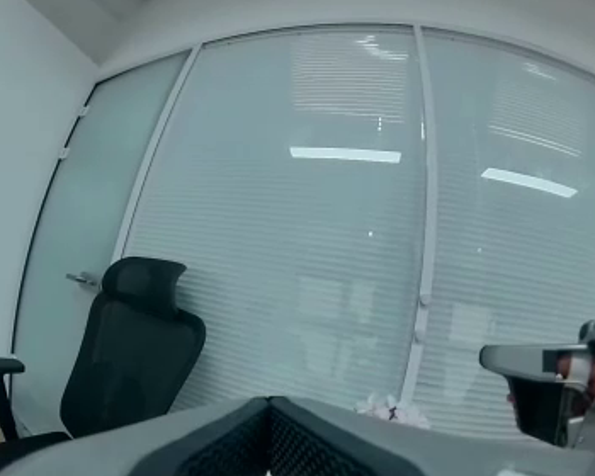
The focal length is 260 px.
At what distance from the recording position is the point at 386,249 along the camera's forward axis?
2.465ft

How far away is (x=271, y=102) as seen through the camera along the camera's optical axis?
99.8 cm

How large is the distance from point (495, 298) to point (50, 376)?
191.5cm

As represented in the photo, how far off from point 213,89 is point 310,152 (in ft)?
2.02

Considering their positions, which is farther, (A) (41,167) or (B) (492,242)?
(A) (41,167)

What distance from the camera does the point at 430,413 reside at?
1.915 ft

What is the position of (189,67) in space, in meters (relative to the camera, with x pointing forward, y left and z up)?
(1.183, 0.540, 0.921)

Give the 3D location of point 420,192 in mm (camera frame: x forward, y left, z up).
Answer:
(782, -386, 147)

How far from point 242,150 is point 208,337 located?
2.263ft

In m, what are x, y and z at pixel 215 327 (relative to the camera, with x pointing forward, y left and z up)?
(0.766, 0.266, -0.287)

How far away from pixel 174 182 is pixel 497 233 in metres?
1.16

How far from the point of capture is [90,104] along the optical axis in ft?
4.53

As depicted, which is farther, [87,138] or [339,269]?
[87,138]

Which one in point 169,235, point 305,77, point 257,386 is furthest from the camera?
point 305,77

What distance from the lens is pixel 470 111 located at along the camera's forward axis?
842mm

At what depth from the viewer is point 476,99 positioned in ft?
2.80

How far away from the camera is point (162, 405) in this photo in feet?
1.73

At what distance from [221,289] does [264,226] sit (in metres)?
0.25

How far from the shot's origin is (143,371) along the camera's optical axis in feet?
1.93

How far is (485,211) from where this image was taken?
28.78 inches

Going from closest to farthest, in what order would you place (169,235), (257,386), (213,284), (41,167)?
(257,386), (213,284), (169,235), (41,167)

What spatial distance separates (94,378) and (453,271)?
1.16 meters

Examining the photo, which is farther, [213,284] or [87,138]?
[87,138]
